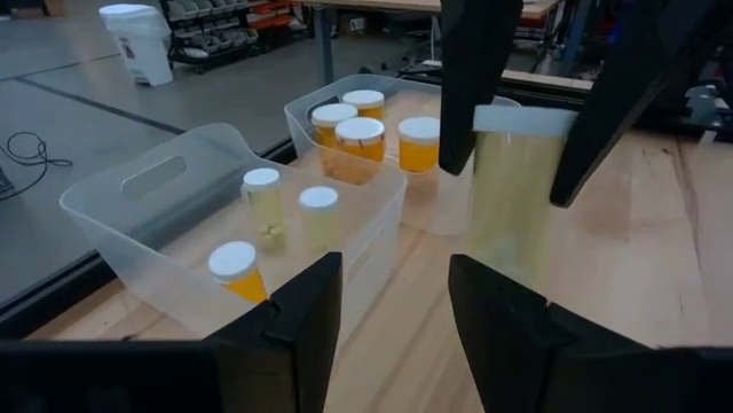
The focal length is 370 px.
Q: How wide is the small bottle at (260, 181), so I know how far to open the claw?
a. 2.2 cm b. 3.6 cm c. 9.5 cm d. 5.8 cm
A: a
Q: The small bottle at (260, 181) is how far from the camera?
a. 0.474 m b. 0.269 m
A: b
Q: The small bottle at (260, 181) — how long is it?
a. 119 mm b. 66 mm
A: b
